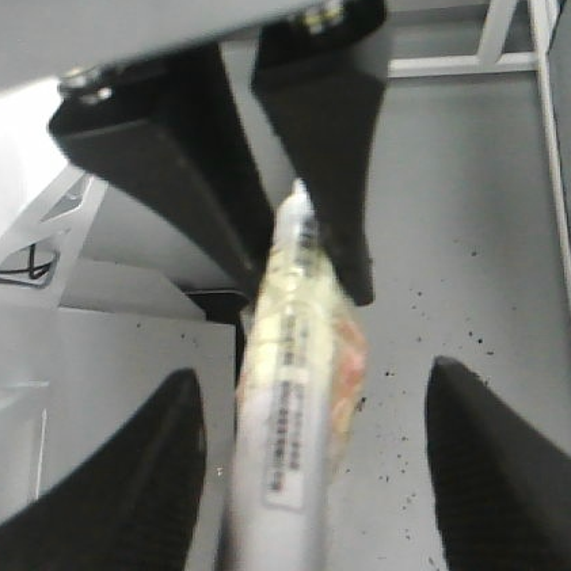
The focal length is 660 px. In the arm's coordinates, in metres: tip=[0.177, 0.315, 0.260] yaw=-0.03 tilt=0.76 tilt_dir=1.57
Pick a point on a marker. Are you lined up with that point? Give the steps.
Marker: at (290, 383)
Spot straight below the gripper: (319, 411)
Error right in the picture ≈ -0.004 m
Error up in the picture ≈ 0.003 m
Picture right, in the arm's axes = (cos(yaw), sin(yaw)) = (cos(-0.03), sin(-0.03)) = (1.000, -0.030)
Picture up, in the arm's axes = (-sin(yaw), cos(yaw)) = (0.030, 1.000)
Move = error right * picture right + error up * picture up = -0.004 * (1.000, -0.030) + 0.003 * (0.030, 1.000) = (-0.004, 0.003) m
Goal = tip + move = (0.177, 0.315) + (-0.004, 0.003) = (0.173, 0.318) m
Length of the move = sqrt((-0.004)^2 + 0.003^2) = 0.005 m
Lined up (within 0.02 m)? 0.005 < 0.02, so yes
